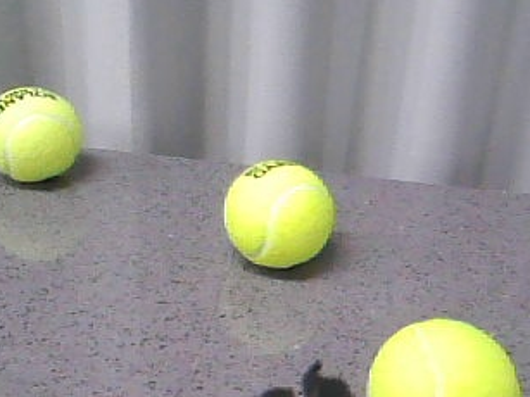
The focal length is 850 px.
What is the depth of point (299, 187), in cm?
50.3
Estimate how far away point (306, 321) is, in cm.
48.1
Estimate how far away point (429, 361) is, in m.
0.36
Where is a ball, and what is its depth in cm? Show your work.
Location: (442, 380)
Opposite edges: (368, 396), (520, 396)
Size in the image = 520 − 368 = 152 px
True size ≈ 6.5 cm
Depth = focal length × true size / size in the image = 850 × 6.5 / 152 = 36.3 cm
